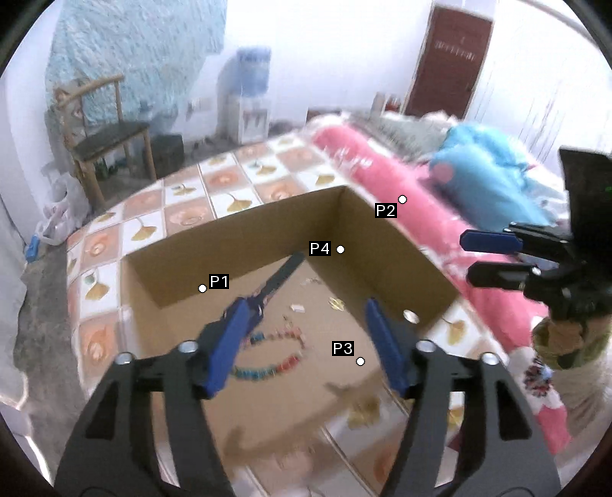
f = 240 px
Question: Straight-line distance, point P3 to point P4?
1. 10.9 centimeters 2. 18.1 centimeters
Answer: 2. 18.1 centimeters

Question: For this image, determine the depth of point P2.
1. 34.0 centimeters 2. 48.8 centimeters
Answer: 2. 48.8 centimeters

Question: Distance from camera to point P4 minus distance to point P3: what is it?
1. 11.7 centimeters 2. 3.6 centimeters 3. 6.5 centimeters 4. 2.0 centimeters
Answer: 1. 11.7 centimeters

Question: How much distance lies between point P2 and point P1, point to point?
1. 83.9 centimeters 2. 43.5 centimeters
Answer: 2. 43.5 centimeters

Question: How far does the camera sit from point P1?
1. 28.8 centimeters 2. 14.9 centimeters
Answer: 1. 28.8 centimeters

